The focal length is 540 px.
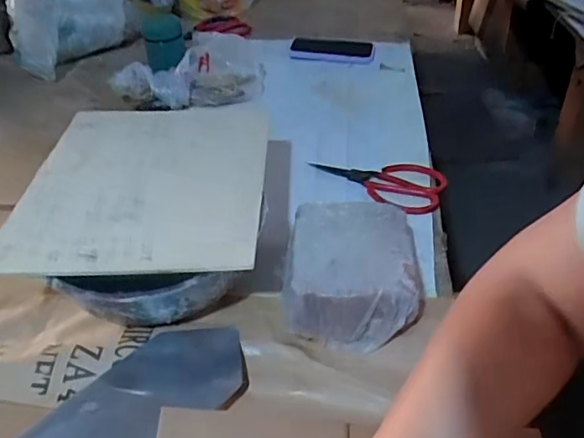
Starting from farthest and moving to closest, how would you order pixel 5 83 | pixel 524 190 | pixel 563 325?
pixel 524 190 → pixel 5 83 → pixel 563 325

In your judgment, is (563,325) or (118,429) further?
(118,429)

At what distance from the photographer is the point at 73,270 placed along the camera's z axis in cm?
47.7

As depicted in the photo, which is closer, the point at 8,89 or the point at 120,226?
the point at 120,226

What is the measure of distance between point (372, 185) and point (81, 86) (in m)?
0.59

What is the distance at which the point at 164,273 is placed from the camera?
1.546 feet

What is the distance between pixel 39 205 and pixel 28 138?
300 mm

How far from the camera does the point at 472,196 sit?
181.5 cm

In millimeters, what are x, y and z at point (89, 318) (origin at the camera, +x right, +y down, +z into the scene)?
(-191, 94, 522)

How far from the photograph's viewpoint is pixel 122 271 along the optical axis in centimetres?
47.6

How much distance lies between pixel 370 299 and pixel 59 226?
299 mm

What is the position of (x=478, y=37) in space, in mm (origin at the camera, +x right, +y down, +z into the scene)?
(814, -792, 2315)

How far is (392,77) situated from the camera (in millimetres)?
945

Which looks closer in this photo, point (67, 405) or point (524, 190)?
point (67, 405)

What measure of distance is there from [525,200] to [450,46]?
1213 mm

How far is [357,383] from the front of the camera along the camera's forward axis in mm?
465

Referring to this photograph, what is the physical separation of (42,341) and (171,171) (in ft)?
0.71

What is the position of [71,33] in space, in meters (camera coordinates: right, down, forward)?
(-0.413, -0.350, 1.040)

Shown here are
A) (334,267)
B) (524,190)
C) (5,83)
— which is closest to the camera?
(334,267)

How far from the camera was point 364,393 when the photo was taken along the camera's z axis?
0.46m

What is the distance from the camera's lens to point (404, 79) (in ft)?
3.10

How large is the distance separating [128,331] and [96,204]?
13.2 cm

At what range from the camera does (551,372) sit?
333 millimetres
